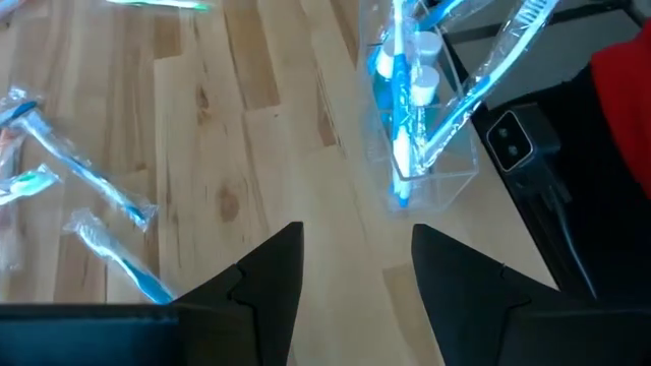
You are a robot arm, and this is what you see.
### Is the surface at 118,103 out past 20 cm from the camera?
Yes

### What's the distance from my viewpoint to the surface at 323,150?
About 32.8 cm

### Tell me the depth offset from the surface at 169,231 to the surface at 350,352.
About -4.3 cm

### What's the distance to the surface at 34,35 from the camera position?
About 40.7 cm

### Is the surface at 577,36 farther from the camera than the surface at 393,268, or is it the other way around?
The surface at 577,36

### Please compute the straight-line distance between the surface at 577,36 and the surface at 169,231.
About 190.5 cm

